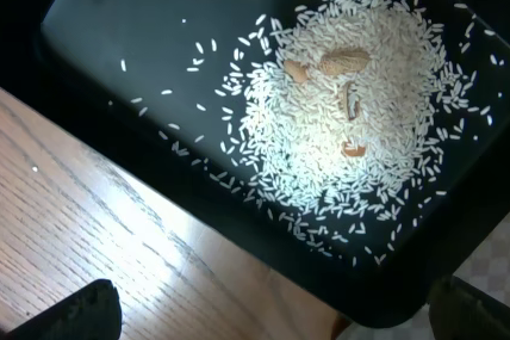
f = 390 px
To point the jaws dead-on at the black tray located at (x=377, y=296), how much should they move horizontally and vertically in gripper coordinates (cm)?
The gripper should go 6.6 centimeters to the right and 11.0 centimeters down.
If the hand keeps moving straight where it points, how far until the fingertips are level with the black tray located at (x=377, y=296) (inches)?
4.3 inches.
